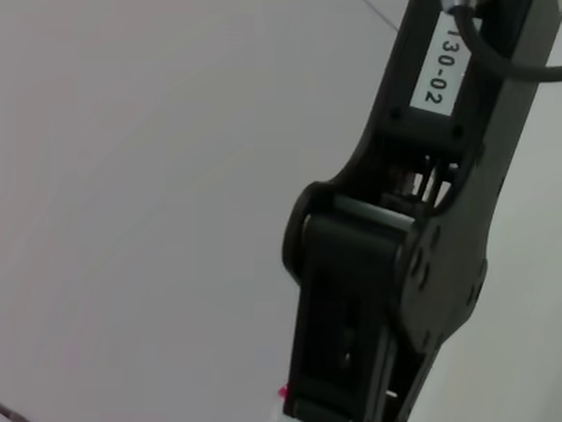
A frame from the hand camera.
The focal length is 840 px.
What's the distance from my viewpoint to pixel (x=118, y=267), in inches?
17.0 in
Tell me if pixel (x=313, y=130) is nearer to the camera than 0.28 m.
no
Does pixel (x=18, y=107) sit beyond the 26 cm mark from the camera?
yes
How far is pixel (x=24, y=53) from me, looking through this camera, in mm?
448 mm
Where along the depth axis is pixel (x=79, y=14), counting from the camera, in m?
0.473 m
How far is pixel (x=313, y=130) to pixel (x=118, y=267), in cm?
16.3 cm
